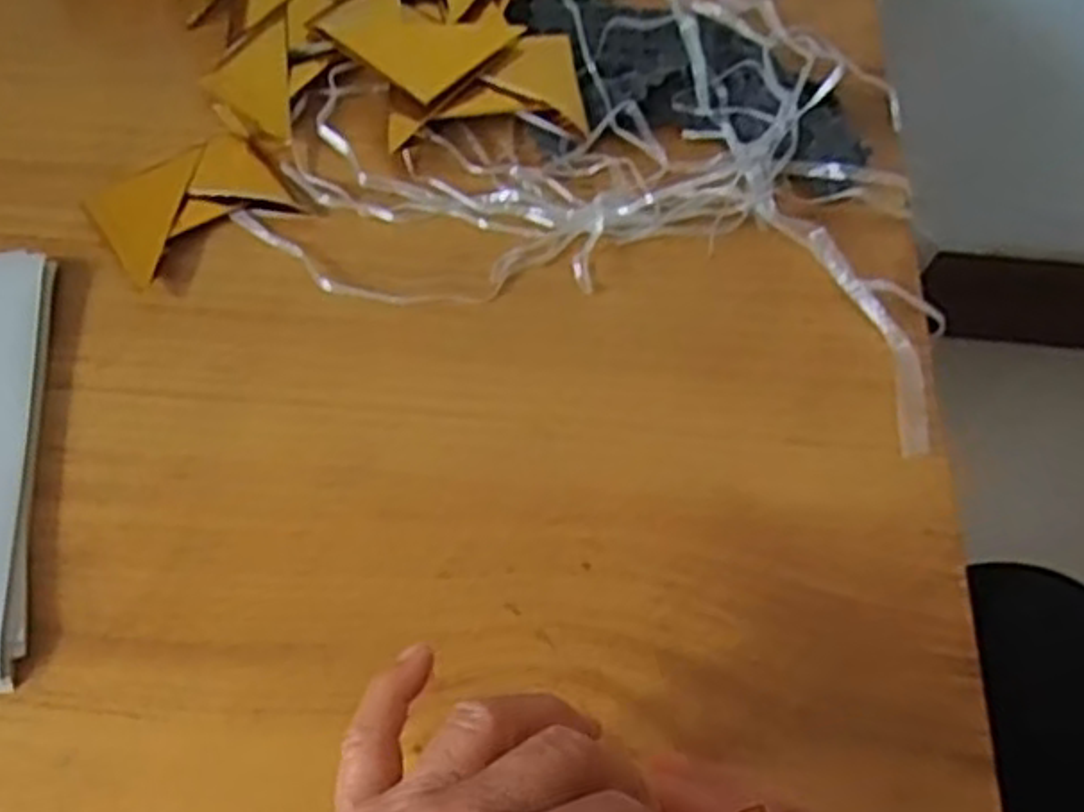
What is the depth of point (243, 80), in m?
0.54
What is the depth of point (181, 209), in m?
0.52
